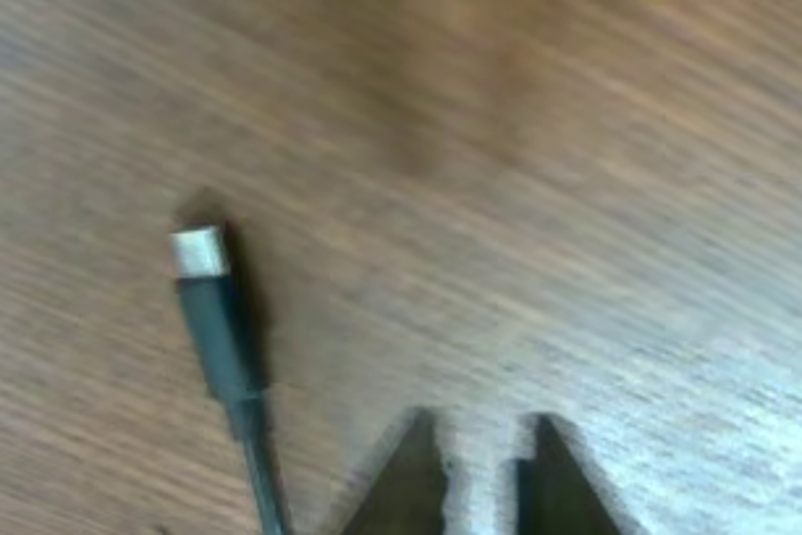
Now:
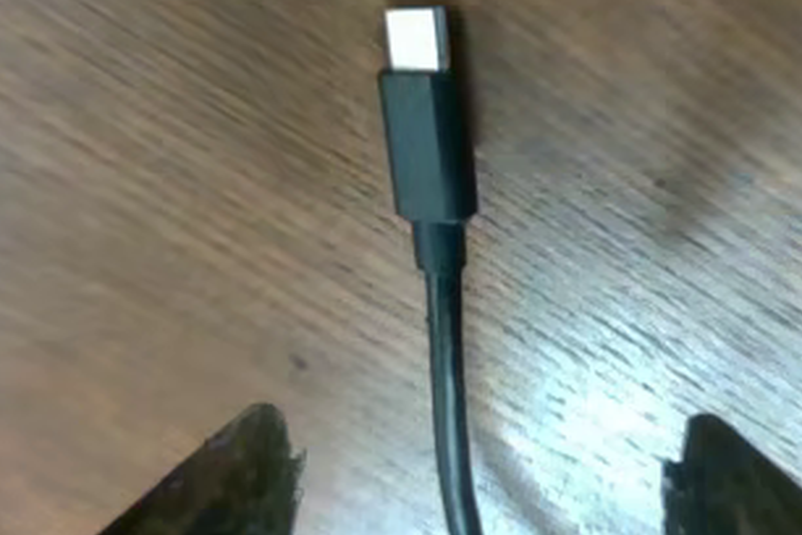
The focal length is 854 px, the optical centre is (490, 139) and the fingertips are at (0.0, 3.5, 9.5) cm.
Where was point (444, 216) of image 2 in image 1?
[244, 389]
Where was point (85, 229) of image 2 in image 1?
out of view
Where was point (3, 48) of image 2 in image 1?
out of view
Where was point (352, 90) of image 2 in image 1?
[160, 296]
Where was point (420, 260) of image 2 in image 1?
[233, 426]
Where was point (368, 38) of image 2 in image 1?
[164, 252]
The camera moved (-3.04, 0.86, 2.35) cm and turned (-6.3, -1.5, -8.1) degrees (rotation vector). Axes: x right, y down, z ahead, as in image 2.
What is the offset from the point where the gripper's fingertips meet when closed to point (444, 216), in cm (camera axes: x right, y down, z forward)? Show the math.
Same point in image 1: (244, 389)
Lens distortion: small
Corrected for the turn = (244, 389) rotated by (6.3, 1.5, 8.1) degrees = (248, 255)
Disparity in x = 248 - 444 = -196 px
Pixels from centre = 248 - 490 = -242 px
Depth = (focal length * move right - pixels from centre * move ahead) / disparity = (854 * (-3.04) - (-242) * 2.35) / (-196) = (-2596.16 - (-568.7)) / (-196) = -2027.46 / (-196) = 10.3 cm
Right of the camera = (x - centre x) * depth / focal length = (444 - 490) * 10.3 / 854 = -0.6 cm
Down from the camera = (y - centre y) * depth / focal length = (216 - 139) * 10.3 / 854 = 0.9 cm
Offset = (right, down, depth) - fingertips = (-0.6, 0.9, 10.3) - (0.0, 3.5, 9.5) = (-0.6, -2.6, 0.8) cm
If I closed now, would that point be between the fingertips? no
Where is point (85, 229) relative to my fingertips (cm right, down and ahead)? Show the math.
Same point in image 1: out of view, so can't triangulate
Estimated depth: about 12.0 cm
Right of the camera = (x - centre x) * depth / focal length = (85 - 490) * 12.0 / 854 = -5.7 cm
Down from the camera = (y - centre y) * depth / focal length = (229 - 139) * 12.0 / 854 = 1.3 cm
Offset = (right, down, depth) - fingertips = (-5.7, 1.3, 12.0) - (0.0, 3.5, 9.5) = (-5.7, -2.2, 2.5) cm
If I closed now, would that point be between the fingertips? no
